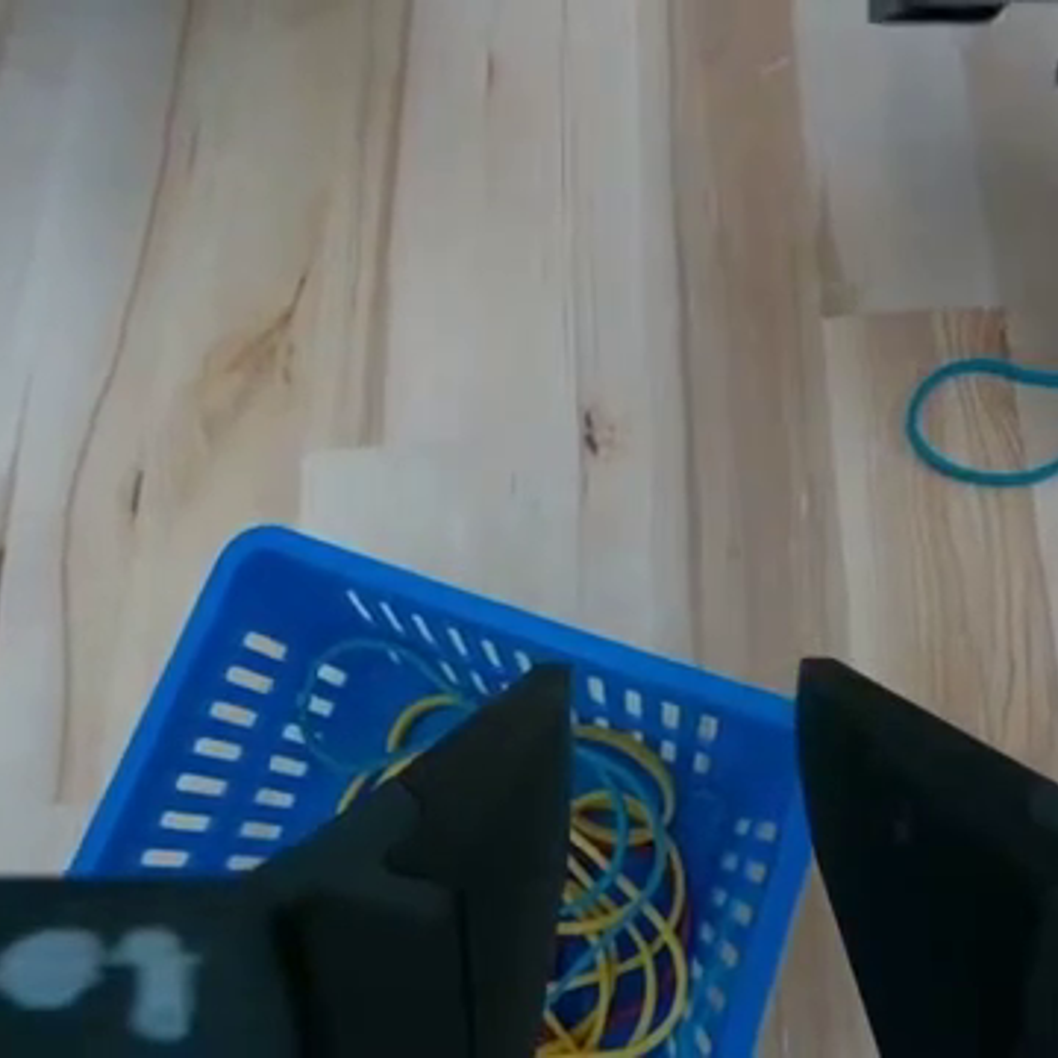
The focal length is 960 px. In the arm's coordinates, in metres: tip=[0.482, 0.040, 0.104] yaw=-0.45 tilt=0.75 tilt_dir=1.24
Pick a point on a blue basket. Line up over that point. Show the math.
Blue basket: at (224, 792)
Where the gripper would land: (709, 804)
Offset right in the image: about -0.094 m
Offset up in the image: about 0.001 m
Image right, in the arm's axes = (cos(yaw), sin(yaw)) = (cos(-0.45), sin(-0.45)) = (0.900, -0.435)
Image up, in the arm's axes = (-sin(yaw), cos(yaw)) = (0.435, 0.900)
Move = offset right * image right + offset up * image up = -0.094 * (0.900, -0.435) + 0.001 * (0.435, 0.900) = (-0.084, 0.042) m
Goal = tip + move = (0.482, 0.040) + (-0.084, 0.042) = (0.398, 0.082) m
Length of the move = sqrt((-0.084)^2 + 0.042^2) = 0.094 m
Lined up already (within 0.02 m)? 0.094 >= 0.02, so no
